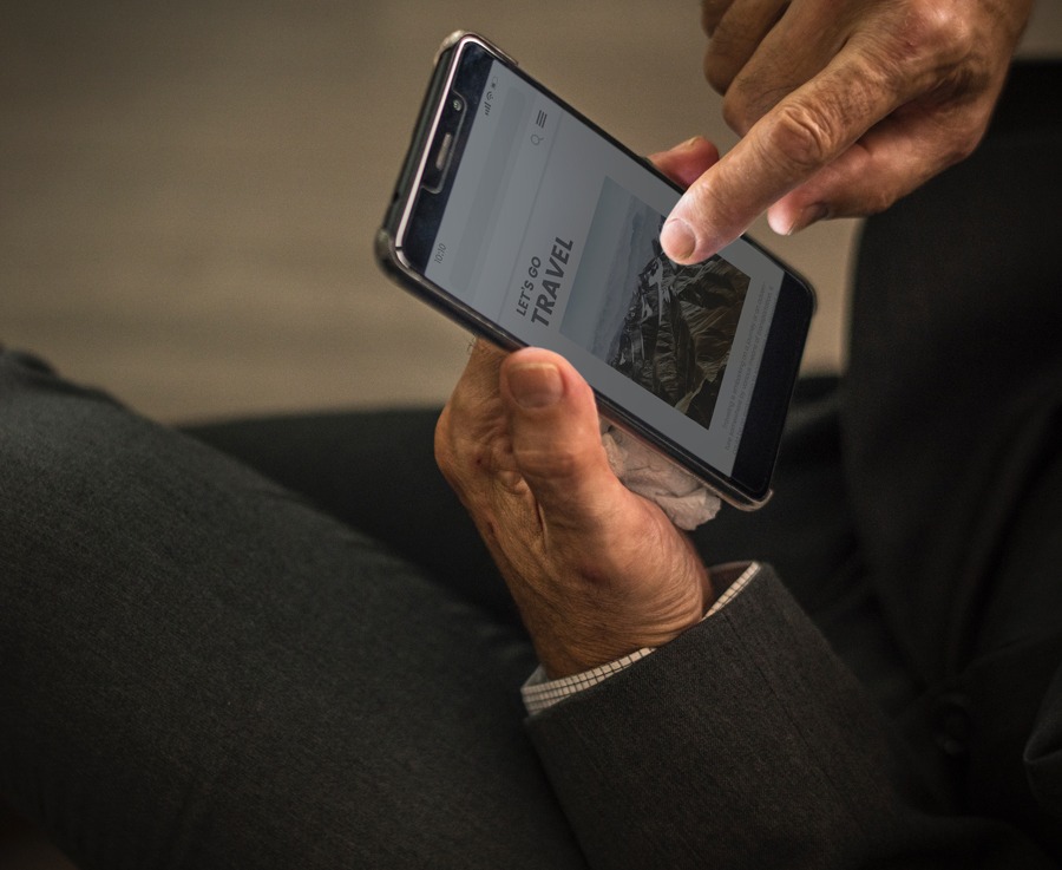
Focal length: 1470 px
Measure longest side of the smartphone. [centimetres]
around 14.9 cm
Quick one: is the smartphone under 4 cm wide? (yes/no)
no
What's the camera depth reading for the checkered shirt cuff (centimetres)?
around 45.0 cm
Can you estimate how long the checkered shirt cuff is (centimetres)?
around 8.4 cm
